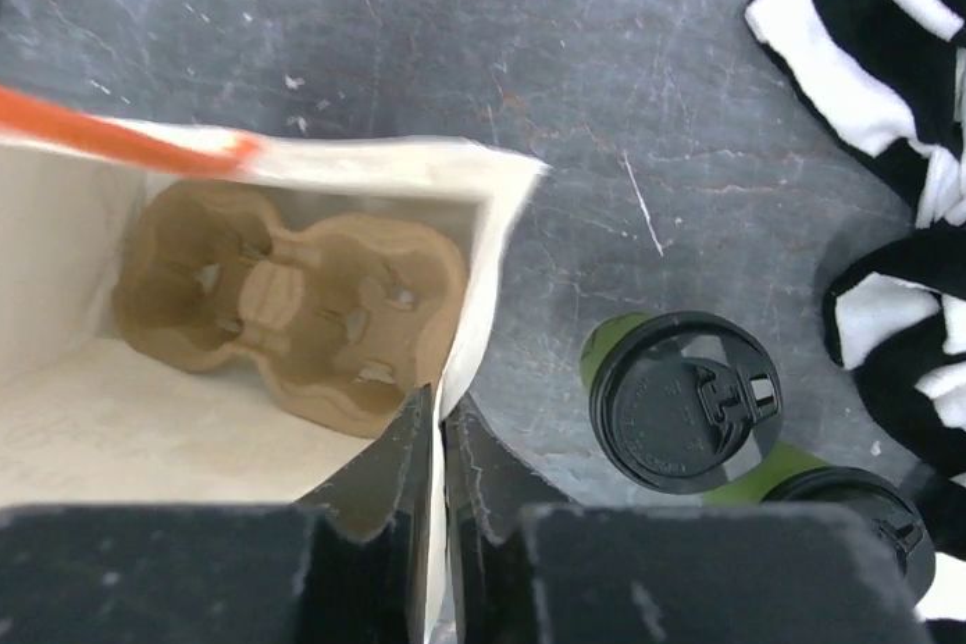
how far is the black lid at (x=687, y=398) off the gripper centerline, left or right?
Right: 11.4 cm
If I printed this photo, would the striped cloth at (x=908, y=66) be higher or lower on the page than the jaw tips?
Higher
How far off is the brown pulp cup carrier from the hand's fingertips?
19.4 cm
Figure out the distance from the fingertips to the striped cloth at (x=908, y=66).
36.2 cm
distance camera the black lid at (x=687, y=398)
27.9 cm
